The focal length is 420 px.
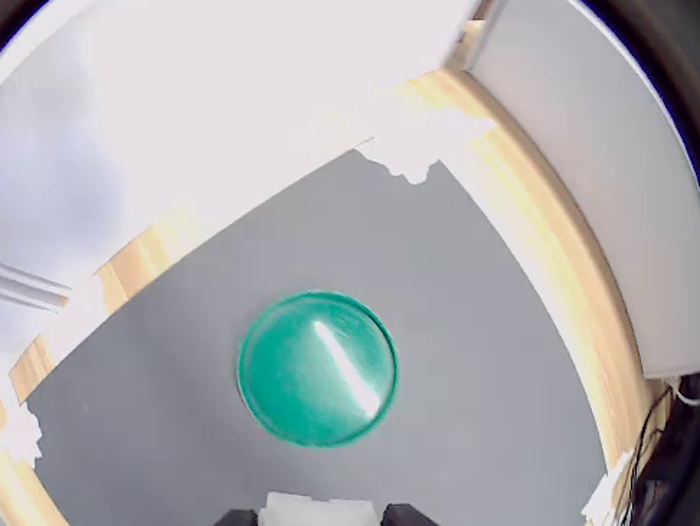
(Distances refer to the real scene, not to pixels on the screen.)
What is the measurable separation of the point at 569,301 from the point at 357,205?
0.17 meters

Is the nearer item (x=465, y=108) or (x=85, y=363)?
(x=85, y=363)

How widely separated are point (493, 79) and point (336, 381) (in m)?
0.27

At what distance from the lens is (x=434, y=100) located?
283 mm

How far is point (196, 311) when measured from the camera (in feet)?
0.72

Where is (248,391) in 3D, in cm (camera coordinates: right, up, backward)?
(-5.4, -6.8, -20.7)

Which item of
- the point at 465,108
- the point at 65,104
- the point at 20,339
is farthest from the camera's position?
the point at 465,108

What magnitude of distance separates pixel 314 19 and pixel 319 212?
0.13 metres

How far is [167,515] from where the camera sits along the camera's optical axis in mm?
181

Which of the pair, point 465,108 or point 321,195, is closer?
point 321,195

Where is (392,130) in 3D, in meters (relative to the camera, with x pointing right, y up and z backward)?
(0.031, 0.094, -0.269)

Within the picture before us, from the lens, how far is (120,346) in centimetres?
20.7

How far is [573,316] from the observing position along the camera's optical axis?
0.25m

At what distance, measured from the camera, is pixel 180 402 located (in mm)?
204

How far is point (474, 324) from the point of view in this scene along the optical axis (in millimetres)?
238

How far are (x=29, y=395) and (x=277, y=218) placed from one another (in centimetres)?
22.8

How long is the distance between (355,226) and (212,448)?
0.15 m

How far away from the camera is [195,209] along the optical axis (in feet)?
0.77

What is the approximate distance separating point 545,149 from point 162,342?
0.32 meters

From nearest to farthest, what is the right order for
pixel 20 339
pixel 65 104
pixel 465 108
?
pixel 65 104 < pixel 20 339 < pixel 465 108

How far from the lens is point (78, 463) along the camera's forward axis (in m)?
0.18

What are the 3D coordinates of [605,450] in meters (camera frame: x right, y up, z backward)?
(0.237, -0.153, -0.226)
